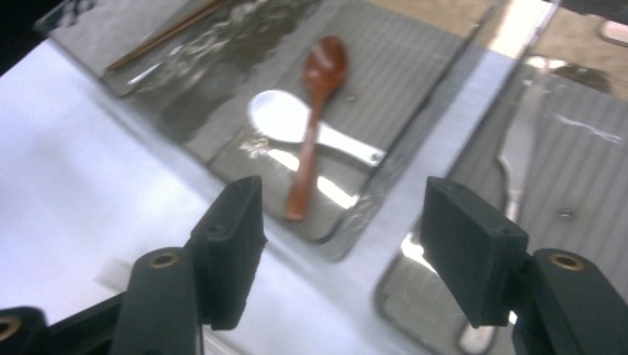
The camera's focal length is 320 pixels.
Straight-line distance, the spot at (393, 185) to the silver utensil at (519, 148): 10 cm.
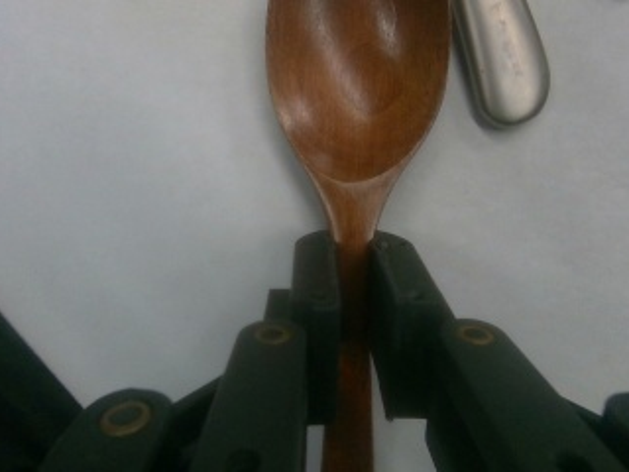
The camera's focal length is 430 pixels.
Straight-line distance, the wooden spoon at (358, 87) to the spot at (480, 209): 5 cm.
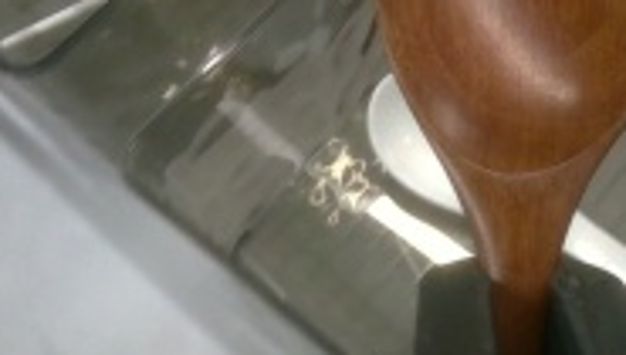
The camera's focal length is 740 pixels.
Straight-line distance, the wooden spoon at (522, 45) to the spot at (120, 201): 23 cm.
